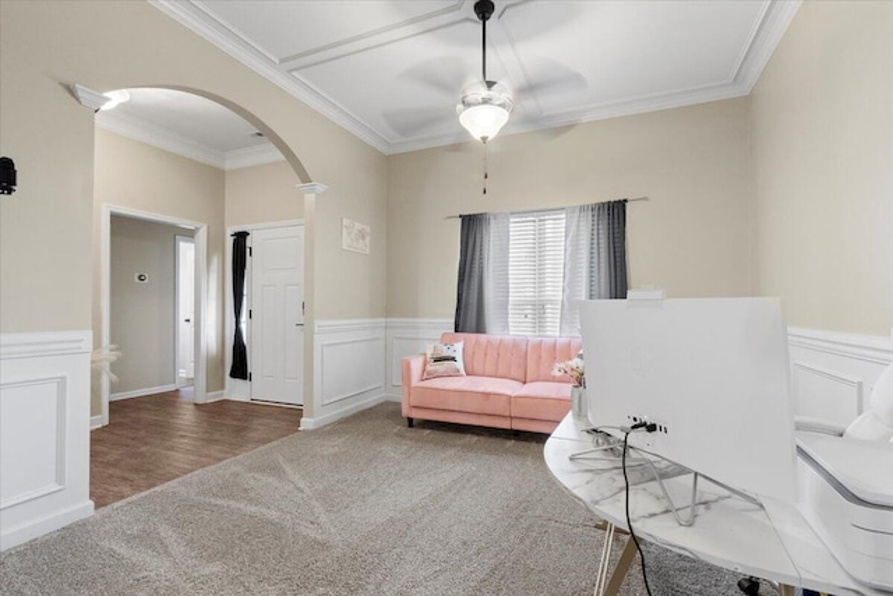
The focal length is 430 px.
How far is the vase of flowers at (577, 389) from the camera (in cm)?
172.3
